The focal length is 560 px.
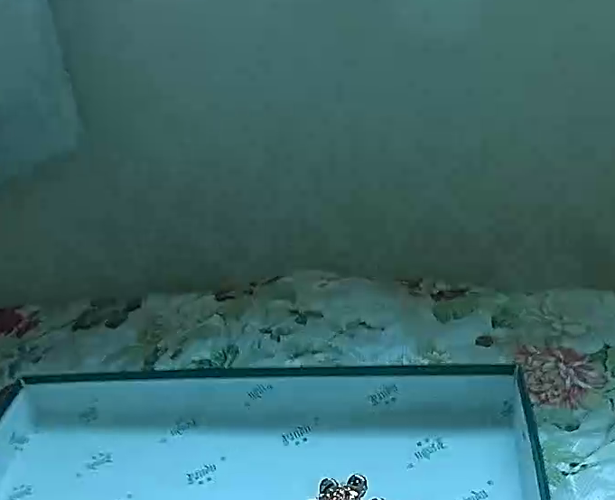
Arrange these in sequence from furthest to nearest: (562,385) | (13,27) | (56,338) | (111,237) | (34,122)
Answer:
(111,237) > (56,338) > (34,122) > (13,27) > (562,385)

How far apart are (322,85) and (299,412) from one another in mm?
289

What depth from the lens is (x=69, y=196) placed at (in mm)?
553

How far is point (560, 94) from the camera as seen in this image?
440 millimetres

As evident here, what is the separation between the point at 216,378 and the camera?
0.32m

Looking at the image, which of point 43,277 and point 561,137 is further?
point 43,277

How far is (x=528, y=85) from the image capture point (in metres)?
0.44

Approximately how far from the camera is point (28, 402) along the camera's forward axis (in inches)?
13.64

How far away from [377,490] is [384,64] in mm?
346

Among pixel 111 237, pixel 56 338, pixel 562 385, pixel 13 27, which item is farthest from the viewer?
pixel 111 237

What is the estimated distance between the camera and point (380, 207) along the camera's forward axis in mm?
519

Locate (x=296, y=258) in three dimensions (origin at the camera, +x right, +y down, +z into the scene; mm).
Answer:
(-11, 8, 556)

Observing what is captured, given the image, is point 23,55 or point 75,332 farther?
point 75,332

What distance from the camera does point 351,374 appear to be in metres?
0.30

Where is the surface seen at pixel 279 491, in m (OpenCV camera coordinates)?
(-0.016, 0.126, 0.272)

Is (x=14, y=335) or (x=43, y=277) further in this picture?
(x=43, y=277)

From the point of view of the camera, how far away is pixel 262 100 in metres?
0.49

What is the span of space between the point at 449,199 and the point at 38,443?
40.1cm

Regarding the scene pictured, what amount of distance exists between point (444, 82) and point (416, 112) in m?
0.04

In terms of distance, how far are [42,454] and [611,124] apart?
52.8 centimetres

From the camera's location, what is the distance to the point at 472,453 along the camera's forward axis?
274mm

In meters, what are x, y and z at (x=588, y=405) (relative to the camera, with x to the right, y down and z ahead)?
(0.184, 0.094, 0.318)

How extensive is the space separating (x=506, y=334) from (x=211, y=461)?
0.23m
